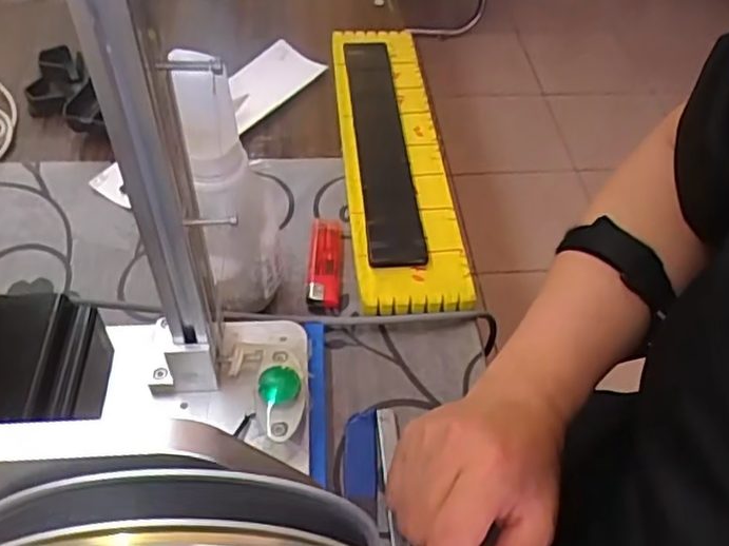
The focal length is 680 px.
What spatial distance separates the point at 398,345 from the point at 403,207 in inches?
4.61

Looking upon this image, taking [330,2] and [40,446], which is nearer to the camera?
[40,446]

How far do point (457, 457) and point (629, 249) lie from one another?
0.616ft

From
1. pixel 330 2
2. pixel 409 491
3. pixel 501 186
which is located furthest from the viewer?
pixel 501 186

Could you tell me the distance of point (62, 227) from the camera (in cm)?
50.2

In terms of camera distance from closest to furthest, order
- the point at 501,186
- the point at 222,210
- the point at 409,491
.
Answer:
1. the point at 409,491
2. the point at 222,210
3. the point at 501,186

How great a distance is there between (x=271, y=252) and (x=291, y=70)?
27.4cm

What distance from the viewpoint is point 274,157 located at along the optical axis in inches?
21.95

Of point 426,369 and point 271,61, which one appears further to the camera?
point 271,61

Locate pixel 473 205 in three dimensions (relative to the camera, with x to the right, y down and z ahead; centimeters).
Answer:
(23.6, -14.7, 145.9)

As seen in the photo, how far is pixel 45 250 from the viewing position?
485 millimetres

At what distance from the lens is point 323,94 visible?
0.61m

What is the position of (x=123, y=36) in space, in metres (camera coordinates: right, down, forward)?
(-0.083, -0.082, 0.235)

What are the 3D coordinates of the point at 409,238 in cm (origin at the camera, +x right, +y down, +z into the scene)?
(3.3, -2.5, 48.8)

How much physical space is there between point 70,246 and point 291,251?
0.520 feet

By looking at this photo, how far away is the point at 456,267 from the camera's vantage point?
0.48 metres

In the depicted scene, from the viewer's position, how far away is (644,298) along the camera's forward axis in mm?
414

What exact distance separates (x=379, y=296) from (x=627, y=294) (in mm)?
159

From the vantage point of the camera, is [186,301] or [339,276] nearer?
[186,301]

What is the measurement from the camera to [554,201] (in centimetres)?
154.0

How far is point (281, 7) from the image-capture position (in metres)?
0.74

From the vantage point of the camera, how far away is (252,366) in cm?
39.3

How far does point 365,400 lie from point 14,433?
0.859ft
